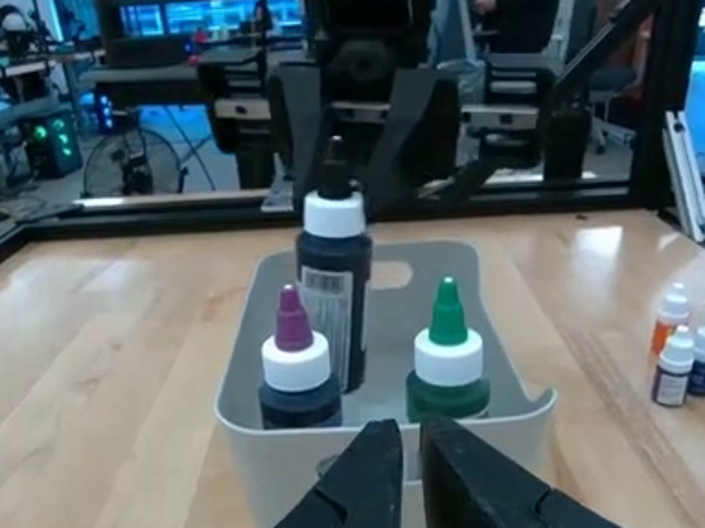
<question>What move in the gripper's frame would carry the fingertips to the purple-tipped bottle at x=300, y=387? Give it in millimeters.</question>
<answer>Left by 30 mm, down by 49 mm, forward by 122 mm</answer>
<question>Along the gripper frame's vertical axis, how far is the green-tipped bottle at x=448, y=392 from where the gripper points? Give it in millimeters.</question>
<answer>Down by 53 mm</answer>
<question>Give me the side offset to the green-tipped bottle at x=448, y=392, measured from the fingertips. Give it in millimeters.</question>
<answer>Right by 30 mm</answer>
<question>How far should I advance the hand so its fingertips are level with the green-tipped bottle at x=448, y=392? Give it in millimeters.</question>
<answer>Around 124 mm</answer>
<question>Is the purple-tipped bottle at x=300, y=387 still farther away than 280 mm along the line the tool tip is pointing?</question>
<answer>No</answer>
